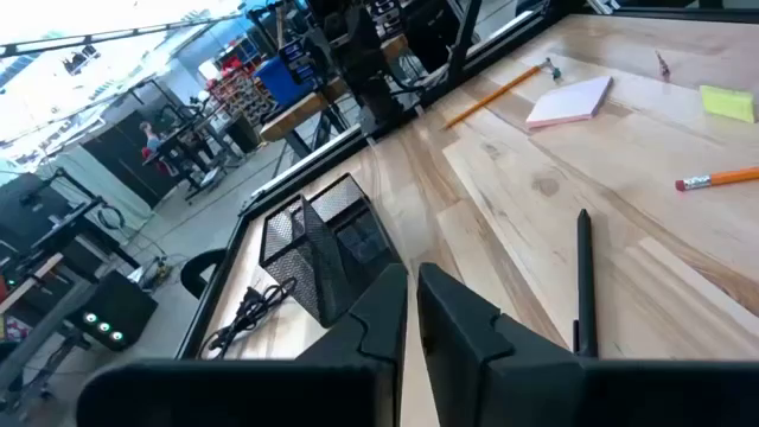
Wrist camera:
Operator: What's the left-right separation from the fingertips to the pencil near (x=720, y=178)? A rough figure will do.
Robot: 23 centimetres to the right
